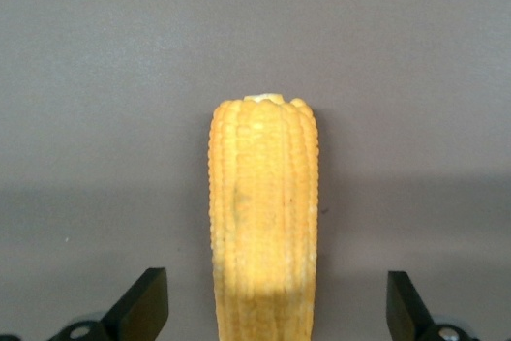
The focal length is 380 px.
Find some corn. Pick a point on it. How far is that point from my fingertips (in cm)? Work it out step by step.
Where the fingertips would meet: pixel (280, 279), depth ≈ 16.4 cm
Corn: pixel (262, 145), depth ≈ 15.5 cm
Forward = object depth - fingertip depth = 15.5 - 16.4 = -0.9 cm
Right of the fingertips ≈ -0.7 cm
Down from the fingertips ≈ -5.9 cm
Distance = √(forward² + right² + down²) = √((-0.9)² + (-0.7)² + (-5.9)²) = 6.0 cm
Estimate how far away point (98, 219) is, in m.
0.206
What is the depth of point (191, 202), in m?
0.204
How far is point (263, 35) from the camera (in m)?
0.198
